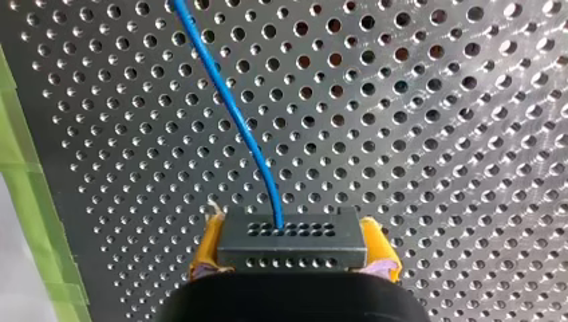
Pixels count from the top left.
[INFO] the point at (40,32) depth: 10.9 in
[INFO] camera depth of the point at (393,19): 9.4 in
[INFO] depth diff the point at (89,259) - the point at (406,43): 5.0 in
